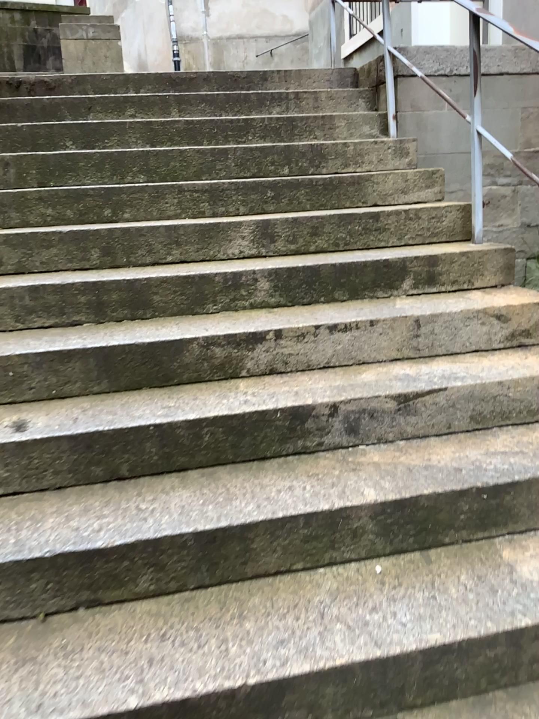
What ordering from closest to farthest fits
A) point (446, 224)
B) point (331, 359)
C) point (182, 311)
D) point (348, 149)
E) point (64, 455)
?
point (64, 455) < point (331, 359) < point (182, 311) < point (446, 224) < point (348, 149)

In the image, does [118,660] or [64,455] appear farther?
[64,455]

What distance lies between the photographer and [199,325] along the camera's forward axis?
82.0 inches

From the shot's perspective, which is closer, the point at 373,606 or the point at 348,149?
the point at 373,606

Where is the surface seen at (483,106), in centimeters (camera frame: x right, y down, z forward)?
(131, -150, 368)

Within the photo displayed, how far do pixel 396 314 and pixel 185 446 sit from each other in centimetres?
89

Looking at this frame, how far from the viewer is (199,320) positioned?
215cm

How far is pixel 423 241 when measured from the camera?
281cm

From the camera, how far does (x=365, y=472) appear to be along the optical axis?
67.1 inches

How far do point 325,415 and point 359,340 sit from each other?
1.35 ft

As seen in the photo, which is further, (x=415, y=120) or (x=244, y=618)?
(x=415, y=120)

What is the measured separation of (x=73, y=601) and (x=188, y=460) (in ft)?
1.57

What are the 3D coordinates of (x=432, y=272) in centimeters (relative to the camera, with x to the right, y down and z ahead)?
(68, -33, 248)

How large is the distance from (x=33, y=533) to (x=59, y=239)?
1.38m

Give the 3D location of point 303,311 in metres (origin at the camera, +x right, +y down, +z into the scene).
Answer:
(0.12, -0.14, 2.15)

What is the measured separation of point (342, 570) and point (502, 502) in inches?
18.8

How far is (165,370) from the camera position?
199 centimetres

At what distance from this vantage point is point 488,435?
6.15ft

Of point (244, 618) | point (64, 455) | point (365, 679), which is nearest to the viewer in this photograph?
point (365, 679)

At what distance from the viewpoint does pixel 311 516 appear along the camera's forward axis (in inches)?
59.8

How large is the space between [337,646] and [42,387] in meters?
1.17

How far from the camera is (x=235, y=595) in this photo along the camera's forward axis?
1479 mm

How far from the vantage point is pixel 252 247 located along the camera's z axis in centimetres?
256
